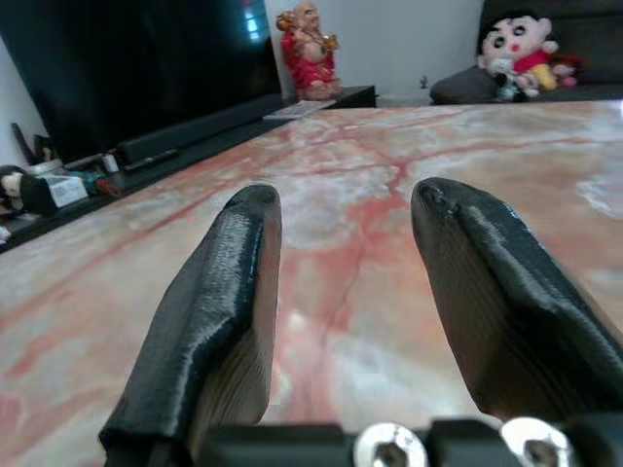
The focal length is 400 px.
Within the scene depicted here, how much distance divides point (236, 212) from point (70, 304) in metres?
0.320

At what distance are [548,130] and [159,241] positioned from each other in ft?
1.545

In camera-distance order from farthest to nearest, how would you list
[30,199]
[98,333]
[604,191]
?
1. [30,199]
2. [604,191]
3. [98,333]

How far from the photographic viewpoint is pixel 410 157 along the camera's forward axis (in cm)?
48.2

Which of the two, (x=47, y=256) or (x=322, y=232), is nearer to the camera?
(x=322, y=232)

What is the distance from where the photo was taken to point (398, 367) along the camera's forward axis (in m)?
0.207

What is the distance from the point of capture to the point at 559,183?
0.357m

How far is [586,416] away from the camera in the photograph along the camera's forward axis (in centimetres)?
5.6

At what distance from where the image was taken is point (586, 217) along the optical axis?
0.984ft

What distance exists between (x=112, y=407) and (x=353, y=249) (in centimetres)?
19.4

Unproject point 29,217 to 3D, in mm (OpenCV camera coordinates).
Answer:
(-736, -28, 1045)

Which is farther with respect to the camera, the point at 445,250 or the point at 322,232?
the point at 322,232

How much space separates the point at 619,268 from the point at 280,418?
22.4 cm

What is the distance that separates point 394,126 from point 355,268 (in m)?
0.386

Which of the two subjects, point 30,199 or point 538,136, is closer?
point 538,136

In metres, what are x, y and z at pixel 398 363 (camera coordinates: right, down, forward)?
(0.048, 0.072, 0.210)

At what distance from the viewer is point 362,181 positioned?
0.440 metres

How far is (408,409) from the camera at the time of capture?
0.605 feet

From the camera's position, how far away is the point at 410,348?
0.713ft

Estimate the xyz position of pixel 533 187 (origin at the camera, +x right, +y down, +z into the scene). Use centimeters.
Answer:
(20.4, -3.7, 35.8)

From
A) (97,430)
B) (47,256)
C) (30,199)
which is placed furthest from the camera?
(30,199)

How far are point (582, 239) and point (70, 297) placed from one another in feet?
1.323

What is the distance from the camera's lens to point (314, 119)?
77.5 cm
